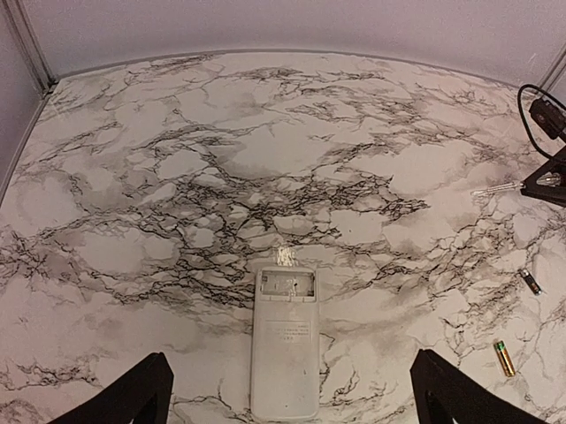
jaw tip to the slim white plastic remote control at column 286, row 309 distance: 5.9 inches.
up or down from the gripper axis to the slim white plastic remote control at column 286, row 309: Down.
